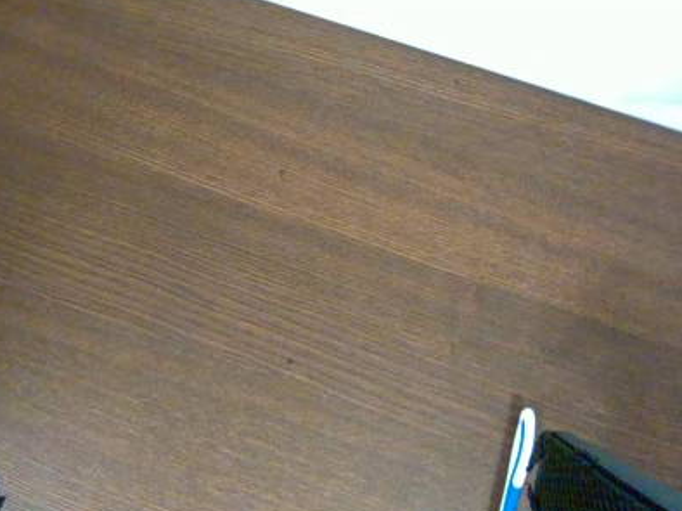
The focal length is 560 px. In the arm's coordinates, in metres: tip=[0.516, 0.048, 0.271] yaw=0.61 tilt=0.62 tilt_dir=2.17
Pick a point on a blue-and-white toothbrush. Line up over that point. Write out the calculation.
Blue-and-white toothbrush: pixel (523, 435)
Spot straight below the gripper: (266, 386)
Offset right in the picture ≈ 0.167 m
Offset up in the picture ≈ -0.031 m
Picture right, in the arm's axes = (cos(yaw), sin(yaw)) = (cos(0.61), sin(0.61)) = (0.820, 0.573)
Picture up, in the arm's axes = (-sin(yaw), cos(yaw)) = (-0.573, 0.820)
Move = offset right × picture right + offset up × picture up = 0.167 × (0.820, 0.573) + (-0.031) × (-0.573, 0.820) = (0.155, 0.070) m
Goal = tip + move = (0.516, 0.048) + (0.155, 0.070) = (0.671, 0.118) m
Length of the move = √(0.155² + 0.070²) = 0.170 m
Lined up before the move (within 0.02 m)? 0.170 ≥ 0.02, so no
